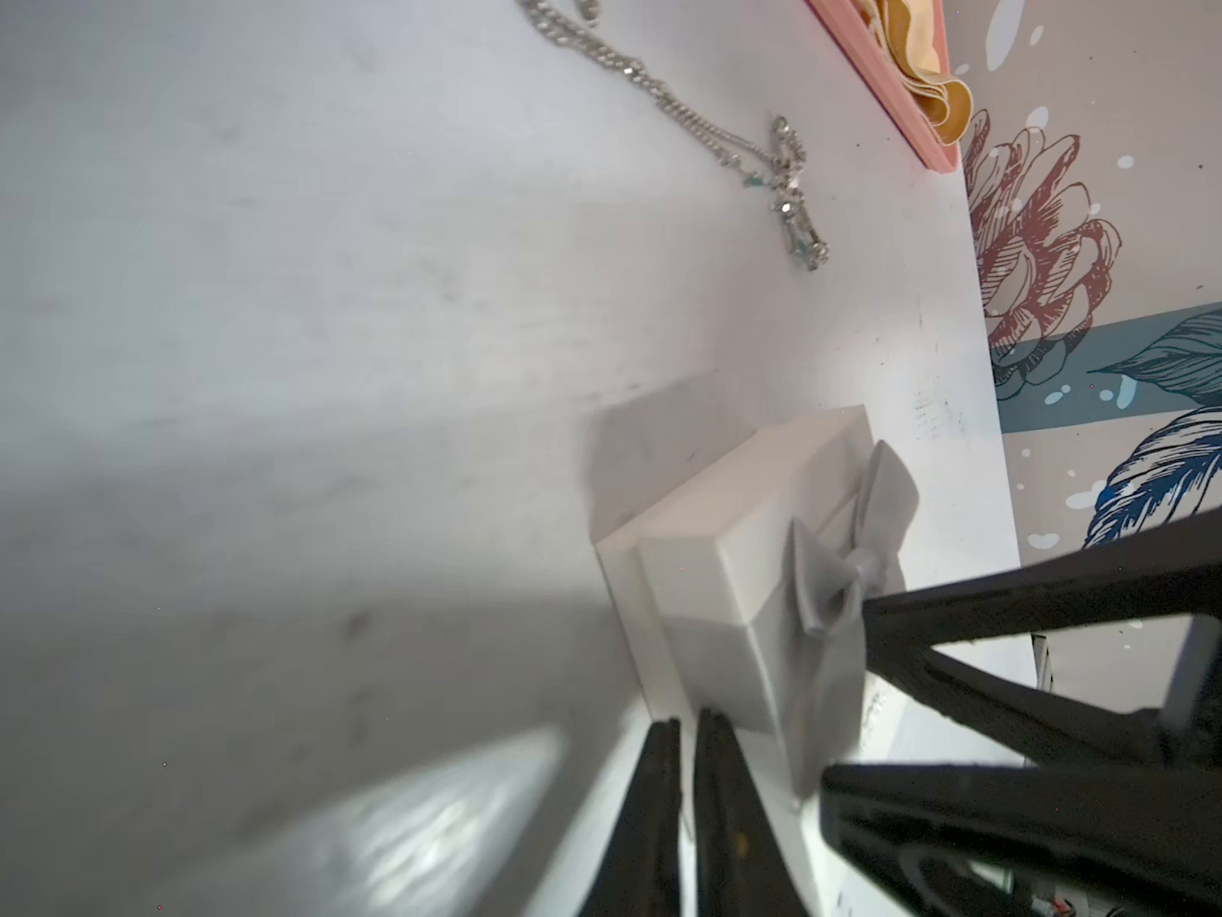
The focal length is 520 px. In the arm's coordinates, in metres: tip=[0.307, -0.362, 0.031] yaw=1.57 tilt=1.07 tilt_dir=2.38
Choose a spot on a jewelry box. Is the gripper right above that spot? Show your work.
Jewelry box: at (703, 587)
Where the gripper would land: (688, 739)
Offset right in the image ≈ -0.010 m, ignoring height (the point only appears right of the landing spot because of the viewpoint)
Offset up in the image ≈ 0.026 m
Image right, in the arm's axes = (cos(yaw), sin(yaw)) = (cos(1.57), sin(1.57)) = (0.001, 1.000)
Image up, in the arm's axes = (-sin(yaw), cos(yaw)) = (-1.000, 0.001)
Move = offset right × image right + offset up × image up = -0.010 × (0.001, 1.000) + 0.026 × (-1.000, 0.001) = (-0.026, -0.010) m
Target = tip + move = (0.307, -0.362) + (-0.026, -0.010) = (0.281, -0.372) m
Length of the move = √((-0.026)² + (-0.010)²) = 0.028 m
Lined up (within 0.02 m)? 0.028 ≥ 0.02, so no
